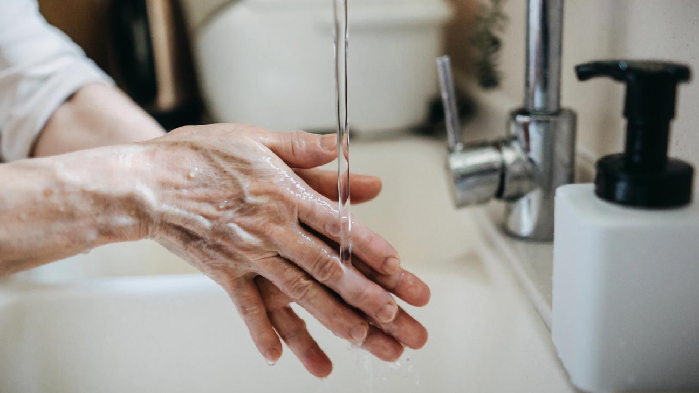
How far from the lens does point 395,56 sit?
2.43ft

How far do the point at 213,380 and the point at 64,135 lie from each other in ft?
0.96

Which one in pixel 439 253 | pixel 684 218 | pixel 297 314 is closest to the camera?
pixel 684 218

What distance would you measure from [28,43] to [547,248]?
0.50 metres

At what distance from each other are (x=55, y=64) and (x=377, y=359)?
0.42 meters

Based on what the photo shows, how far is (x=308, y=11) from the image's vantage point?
734 millimetres

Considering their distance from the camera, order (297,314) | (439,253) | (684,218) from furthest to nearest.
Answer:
(439,253) → (297,314) → (684,218)

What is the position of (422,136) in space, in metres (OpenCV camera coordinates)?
(0.10, -0.08, 0.81)

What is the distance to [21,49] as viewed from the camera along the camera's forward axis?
55 cm

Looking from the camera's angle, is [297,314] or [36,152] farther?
[36,152]

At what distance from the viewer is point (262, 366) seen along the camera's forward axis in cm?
40

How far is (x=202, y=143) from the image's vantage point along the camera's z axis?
34 cm

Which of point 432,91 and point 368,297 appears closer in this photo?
point 368,297

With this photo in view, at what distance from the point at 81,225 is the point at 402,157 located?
0.46 metres

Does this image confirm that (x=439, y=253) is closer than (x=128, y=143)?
No

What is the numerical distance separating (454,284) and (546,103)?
0.46 ft

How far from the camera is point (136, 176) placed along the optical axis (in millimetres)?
325

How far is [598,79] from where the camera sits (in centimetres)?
41

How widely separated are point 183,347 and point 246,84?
437 millimetres

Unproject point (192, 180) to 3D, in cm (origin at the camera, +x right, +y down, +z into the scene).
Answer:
(-9, -1, 34)

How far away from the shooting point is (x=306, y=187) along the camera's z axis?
36 centimetres

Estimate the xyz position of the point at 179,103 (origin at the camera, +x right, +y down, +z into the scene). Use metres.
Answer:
(-0.27, -0.15, 0.91)

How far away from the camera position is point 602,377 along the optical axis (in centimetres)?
25
